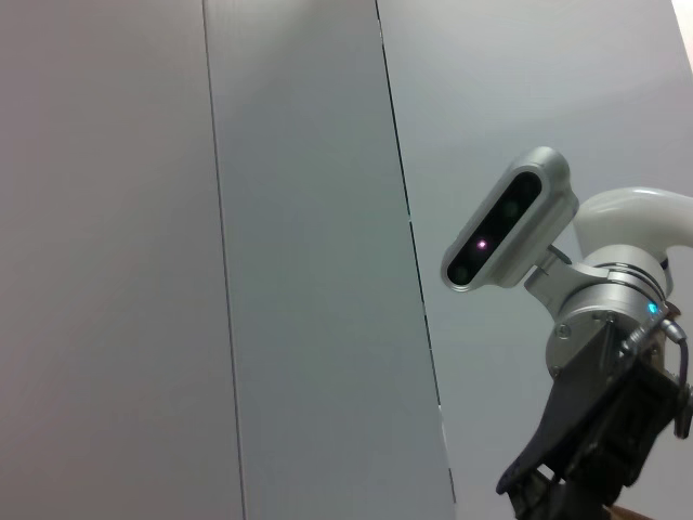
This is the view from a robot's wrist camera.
Q1. Give me the depth of point 456,393.
(A) 126 millimeters
(B) 857 millimeters
(C) 239 millimeters
(D) 452 millimeters
A1. (B) 857 millimeters

Q2. In terms of distance to the camera, which is greater: point 235,63 or point 458,182?
(A) point 235,63
(B) point 458,182
A2. (B) point 458,182

Q3. How far does point 456,393 sit from point 305,18?
(A) 509 millimeters
(B) 1326 millimeters
(C) 822 millimeters
A3. (A) 509 millimeters

Q4. Could you tell me how far apart point 235,63 and point 458,182 really are?
(A) 338 millimeters
(B) 210 millimeters
A4. (A) 338 millimeters

Q5. Need depth of point 142,311 from the camera.
(A) 523 millimeters
(B) 303 millimeters
(C) 175 millimeters
A5. (A) 523 millimeters

Q6. Identify the one closer to the camera: point 301,46 or point 419,41.
(A) point 301,46
(B) point 419,41
A6. (A) point 301,46

Q7. From where this photo was taken, how far away is point 305,18?
(A) 578 millimeters
(B) 814 millimeters
A7. (B) 814 millimeters

